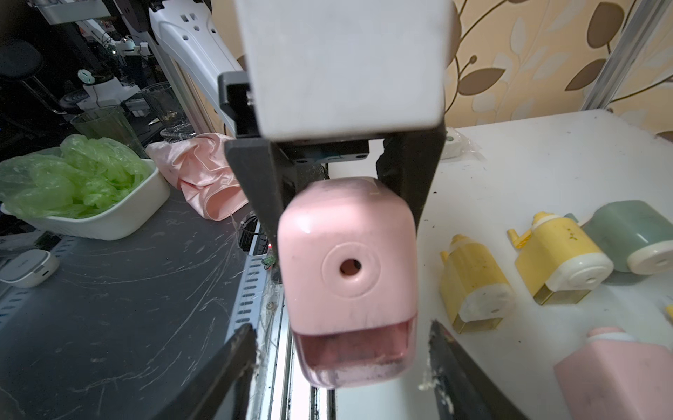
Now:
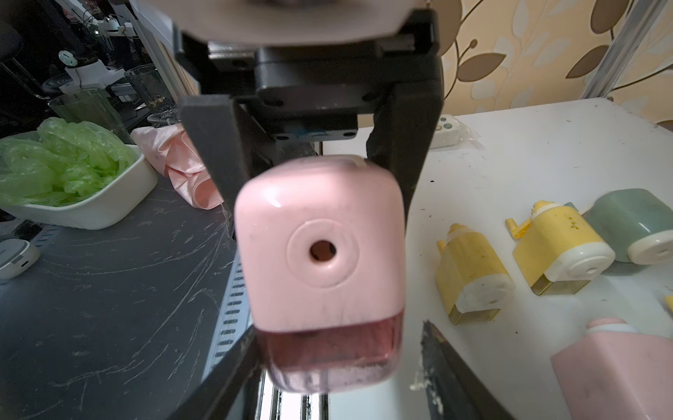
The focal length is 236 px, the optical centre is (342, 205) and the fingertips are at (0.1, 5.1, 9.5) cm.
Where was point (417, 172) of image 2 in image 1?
[425, 195]
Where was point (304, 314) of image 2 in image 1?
[335, 319]
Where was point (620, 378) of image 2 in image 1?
[619, 385]
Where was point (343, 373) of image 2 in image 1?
[365, 369]
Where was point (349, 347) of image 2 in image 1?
[368, 347]
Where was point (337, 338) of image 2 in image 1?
[357, 340]
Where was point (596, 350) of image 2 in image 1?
[596, 358]
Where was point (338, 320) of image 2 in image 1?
[362, 324]
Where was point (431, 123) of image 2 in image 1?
[436, 154]
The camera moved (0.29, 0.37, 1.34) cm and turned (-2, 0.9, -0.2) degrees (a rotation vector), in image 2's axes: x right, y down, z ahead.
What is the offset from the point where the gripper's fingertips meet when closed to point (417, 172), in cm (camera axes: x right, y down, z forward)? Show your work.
Match in image 1: (425, 195)
Lens distortion: small, but non-square pixels can throw off triangulation
Depth ≈ 10.2 cm
Right of the camera = (x - centre x) × depth / focal length = (417 - 342) × 10.2 / 236 = 3.2 cm
Down from the camera = (y - centre y) × depth / focal length = (172 - 205) × 10.2 / 236 = -1.4 cm
From the fingertips = (right, down, depth) - fingertips = (3.2, -1.4, 10.2) - (0.1, 5.1, 9.5) = (3.1, -6.5, 0.7) cm
Is that point where the fingertips would close? no
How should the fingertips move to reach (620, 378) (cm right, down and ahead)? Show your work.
Match in image 1: (619, 385)
Lens distortion: small
With the camera's turn undone = (619, 385) rotated by (2, -0.9, 0.2) degrees = (603, 370)
Parallax in x = 603 - 620 = -17 px
Pixels from centre = 603 - 342 = 261 px
Depth = (focal length × move right - pixels from centre × move ahead) / parallax = (236 × 0.29 - 261 × 1.34) / (-17) = (68.44 - 349.74) / (-17) = -281.3 / (-17) = 16.5 cm
Right of the camera ≈ 19.5 cm
Down from the camera ≈ 11.3 cm
From the fingertips = (right, down, depth) - fingertips = (19.5, 11.3, 16.5) - (0.1, 5.1, 9.5) = (19.4, 6.2, 7.0) cm
Is that point where the fingertips would close? no
